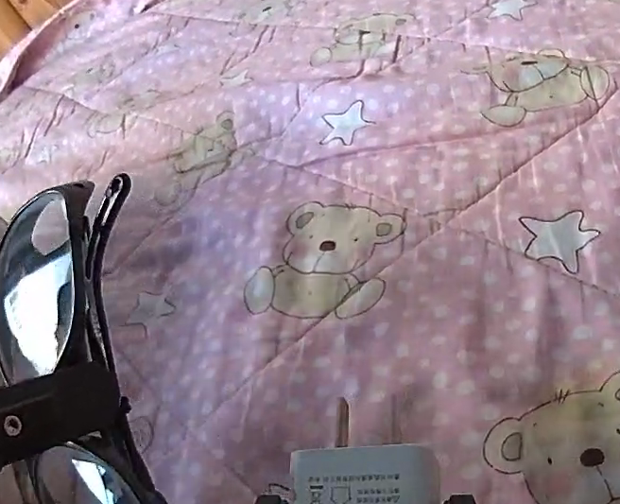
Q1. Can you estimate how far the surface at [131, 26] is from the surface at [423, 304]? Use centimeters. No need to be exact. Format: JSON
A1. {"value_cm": 47}

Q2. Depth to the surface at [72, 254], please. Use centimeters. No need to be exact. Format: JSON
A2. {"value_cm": 16}

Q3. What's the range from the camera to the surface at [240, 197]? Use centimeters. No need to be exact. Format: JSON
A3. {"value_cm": 28}

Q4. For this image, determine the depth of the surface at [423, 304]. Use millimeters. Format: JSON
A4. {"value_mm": 197}

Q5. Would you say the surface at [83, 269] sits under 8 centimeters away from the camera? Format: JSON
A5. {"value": false}

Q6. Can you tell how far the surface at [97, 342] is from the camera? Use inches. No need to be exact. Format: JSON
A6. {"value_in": 6}

